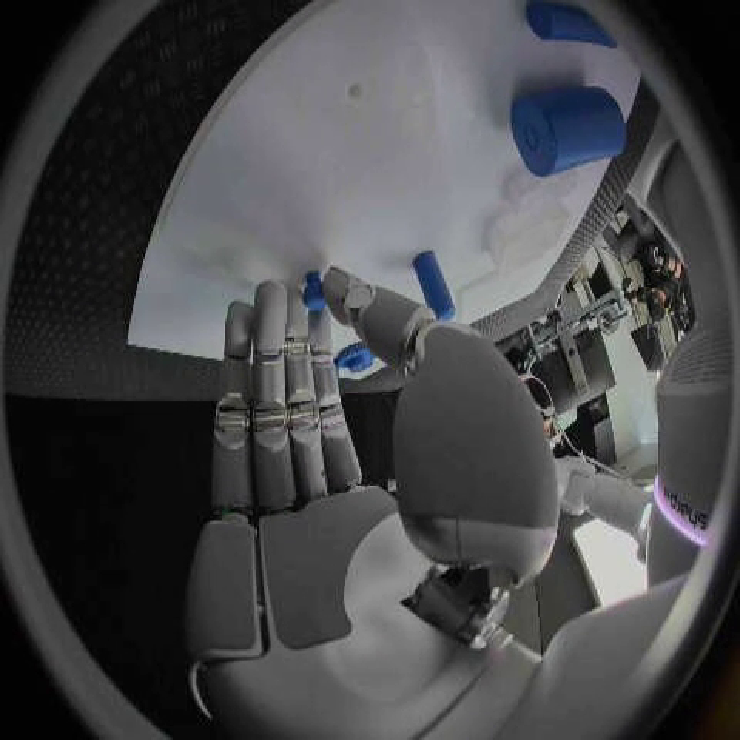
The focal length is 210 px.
Can you see whether point x=441, y=250 or point x=218, y=306 is farther from the camera? Answer in a sentence. -> The farther one is point x=441, y=250.
Which has more distance from the camera: point x=344, y=145 or point x=376, y=258? Answer in a sentence. -> Point x=376, y=258 is the more distant one.
What's the distance to point x=481, y=181 from the camera position? Answer in a sentence. -> I'd say 9.2 cm.
